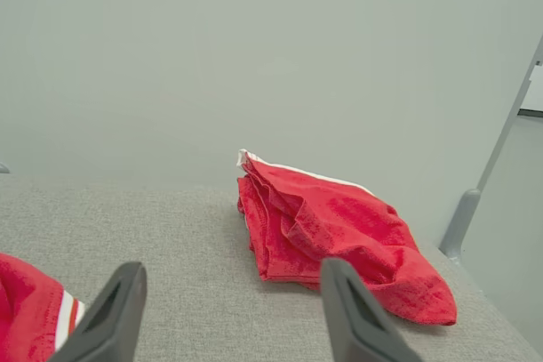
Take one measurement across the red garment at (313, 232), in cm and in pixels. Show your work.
True size ≈ 14.7 cm
Edge pixels: (240, 211), (434, 269)
Size in pixels = √((434 − 240)² + (269 − 211)²) = 202 px
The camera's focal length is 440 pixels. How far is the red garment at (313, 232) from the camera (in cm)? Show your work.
Depth = focal length × true size ÷ size in pixels = 440 × 14.7 ÷ 202 = 32.0 cm
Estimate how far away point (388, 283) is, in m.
0.309
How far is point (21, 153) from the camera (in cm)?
77.1
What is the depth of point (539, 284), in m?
1.652
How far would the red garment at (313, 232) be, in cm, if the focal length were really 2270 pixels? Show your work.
Depth = focal length × true size ÷ size in pixels = 2270 × 14.7 ÷ 202 = 165.2 cm
